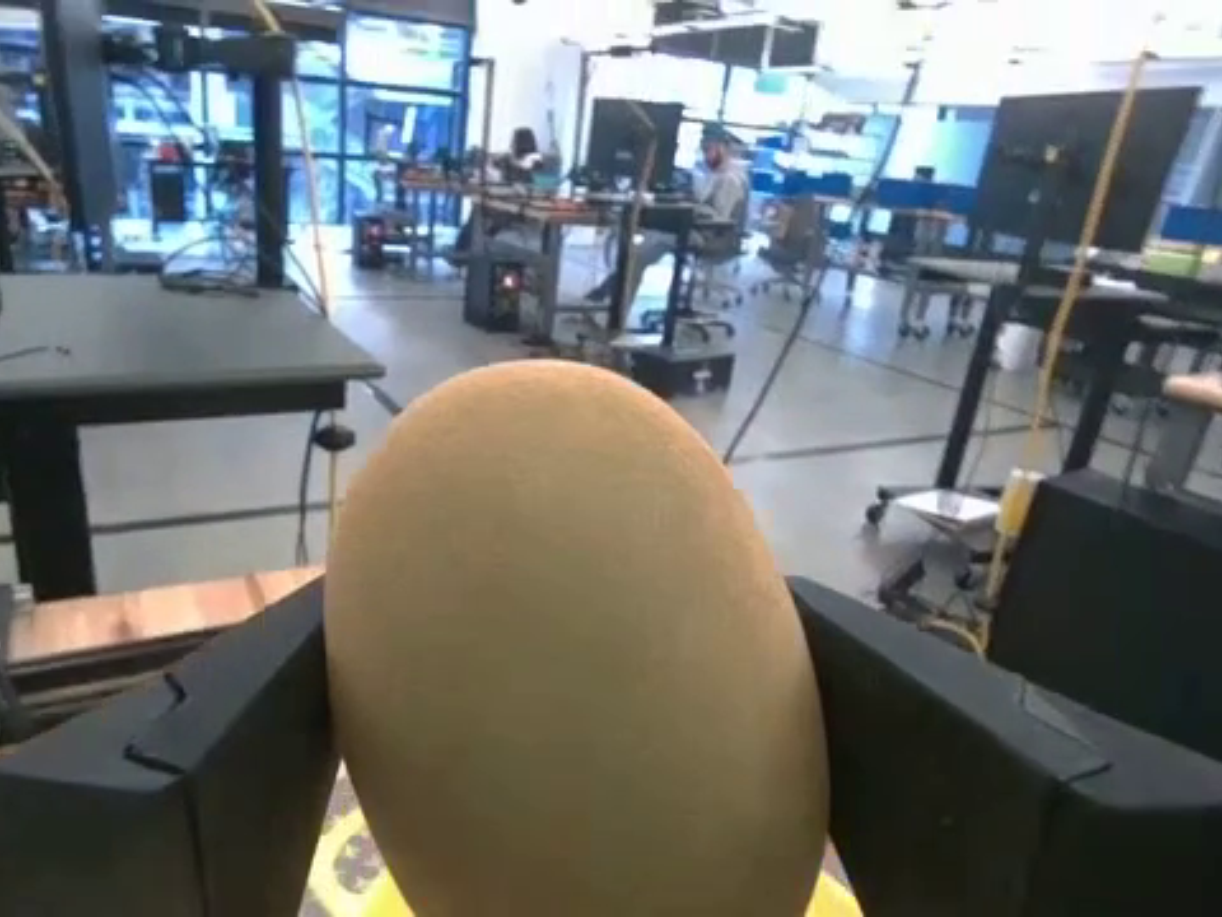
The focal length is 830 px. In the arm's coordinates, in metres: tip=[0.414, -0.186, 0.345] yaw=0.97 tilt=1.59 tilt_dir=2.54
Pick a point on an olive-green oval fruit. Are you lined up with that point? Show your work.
Olive-green oval fruit: at (574, 612)
Where the gripper would land if lowered straight down: (581, 603)
Offset right in the picture ≈ -0.004 m
Offset up in the picture ≈ -0.026 m
Picture right, in the arm's axes = (cos(yaw), sin(yaw)) = (cos(0.97), sin(0.97)) = (0.565, 0.825)
Picture up, in the arm's axes = (-sin(yaw), cos(yaw)) = (-0.825, 0.565)
Move = offset right · picture right + offset up · picture up = -0.004 · (0.565, 0.825) + (-0.026) · (-0.825, 0.565) = (0.019, -0.018) m
Target = tip + move = (0.414, -0.186) + (0.019, -0.018) = (0.433, -0.204) m
Distance to move = √(0.019² + (-0.018)²) = 0.026 m
Lined up (within 0.02 m)? 0.026 ≥ 0.02, so no
